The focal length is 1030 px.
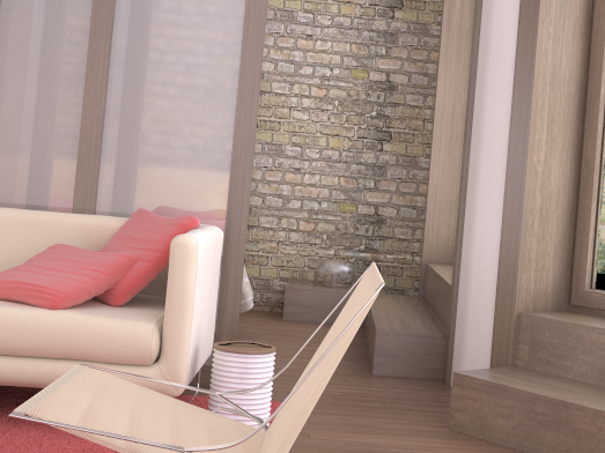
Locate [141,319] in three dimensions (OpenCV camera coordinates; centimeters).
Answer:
(-58, 34, 386)

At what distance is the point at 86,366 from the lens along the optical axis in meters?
3.15

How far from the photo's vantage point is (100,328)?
3.80m

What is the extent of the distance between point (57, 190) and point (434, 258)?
311 cm

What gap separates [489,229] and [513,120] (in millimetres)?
518

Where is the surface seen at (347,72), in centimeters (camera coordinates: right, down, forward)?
(33, -115, 759)

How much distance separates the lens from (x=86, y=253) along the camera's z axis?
13.9 ft

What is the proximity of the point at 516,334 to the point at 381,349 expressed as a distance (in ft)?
3.39

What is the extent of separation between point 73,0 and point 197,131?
847mm

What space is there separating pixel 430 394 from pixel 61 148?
2109mm

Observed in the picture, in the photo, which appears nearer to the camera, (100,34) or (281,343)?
(100,34)

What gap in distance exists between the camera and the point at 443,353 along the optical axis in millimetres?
5417

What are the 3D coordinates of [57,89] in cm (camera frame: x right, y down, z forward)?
(-114, -64, 488)

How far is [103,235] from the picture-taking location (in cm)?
460

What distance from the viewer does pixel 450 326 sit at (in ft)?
17.4

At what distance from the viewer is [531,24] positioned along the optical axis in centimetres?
451

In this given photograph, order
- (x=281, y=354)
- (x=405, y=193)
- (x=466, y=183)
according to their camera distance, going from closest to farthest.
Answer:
1. (x=466, y=183)
2. (x=281, y=354)
3. (x=405, y=193)

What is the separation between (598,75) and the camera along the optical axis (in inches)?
183

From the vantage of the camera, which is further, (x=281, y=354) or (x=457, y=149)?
(x=457, y=149)

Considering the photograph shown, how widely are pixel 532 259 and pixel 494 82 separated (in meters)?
0.85

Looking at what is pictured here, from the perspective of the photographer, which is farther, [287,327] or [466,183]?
[287,327]

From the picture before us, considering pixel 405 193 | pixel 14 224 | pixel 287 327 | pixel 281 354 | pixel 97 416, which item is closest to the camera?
pixel 97 416

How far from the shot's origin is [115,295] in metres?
4.09
